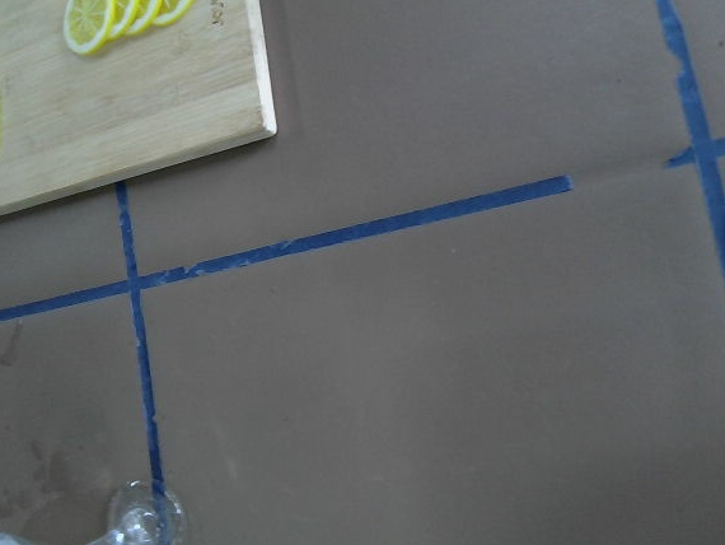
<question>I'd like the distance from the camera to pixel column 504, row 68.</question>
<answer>37.2 cm</answer>
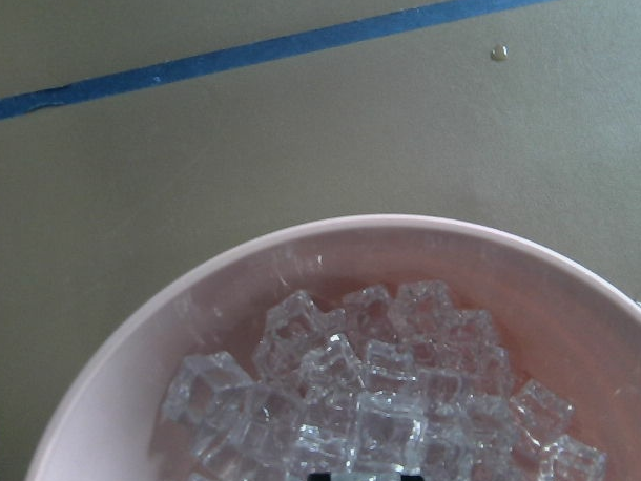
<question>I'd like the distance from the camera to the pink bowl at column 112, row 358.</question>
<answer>13.3 cm</answer>
